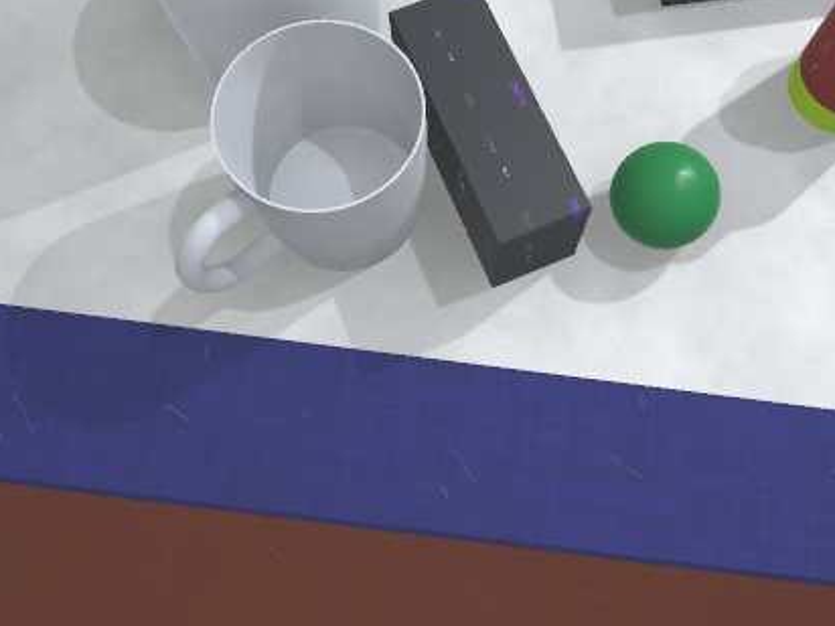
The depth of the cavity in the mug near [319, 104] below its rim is 0.071 m.
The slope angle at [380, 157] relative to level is 0 deg.
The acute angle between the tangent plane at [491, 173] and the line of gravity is 90 deg.
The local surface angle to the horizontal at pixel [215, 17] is 89 deg.
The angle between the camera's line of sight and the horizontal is 75 deg.
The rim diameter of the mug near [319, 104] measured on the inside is 0.070 m.
